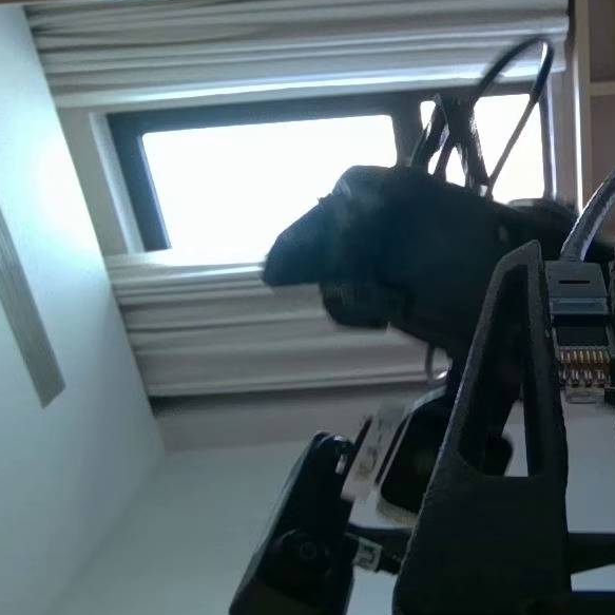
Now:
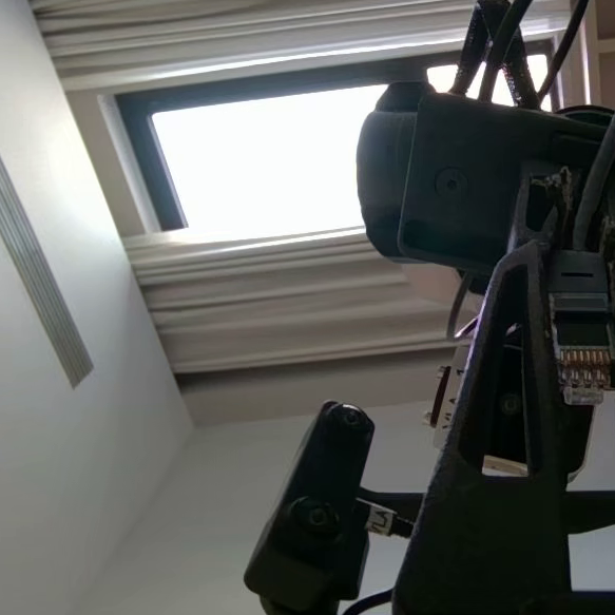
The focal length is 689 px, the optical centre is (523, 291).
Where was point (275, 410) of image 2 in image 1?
[252, 438]
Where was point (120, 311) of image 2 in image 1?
[97, 331]
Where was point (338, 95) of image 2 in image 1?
[332, 123]
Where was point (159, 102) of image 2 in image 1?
[152, 123]
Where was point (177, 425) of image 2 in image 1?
[148, 449]
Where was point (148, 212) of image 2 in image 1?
[132, 232]
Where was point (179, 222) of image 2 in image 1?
[163, 242]
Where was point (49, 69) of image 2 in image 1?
[42, 85]
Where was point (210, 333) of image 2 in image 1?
[188, 357]
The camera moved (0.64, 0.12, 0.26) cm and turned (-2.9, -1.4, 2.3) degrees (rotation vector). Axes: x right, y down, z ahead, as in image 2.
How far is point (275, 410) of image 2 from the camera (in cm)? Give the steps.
Match in image 1: (252, 438)
Lens distortion: small
Corrected for the turn = (252, 438) rotated by (2.9, 1.4, -2.3) degrees = (279, 411)
Disparity in x = 279 - 275 = 4 px, too small to triangulate
Estimated depth ≈ 277.3 cm
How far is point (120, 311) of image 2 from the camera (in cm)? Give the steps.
Match in image 1: (97, 331)
Lens distortion: small
Corrected for the turn = (97, 331) rotated by (2.9, 1.4, -2.3) degrees = (122, 312)
Disparity in x = 122 - 120 = 2 px, too small to triangulate
Estimated depth ≈ 227.9 cm
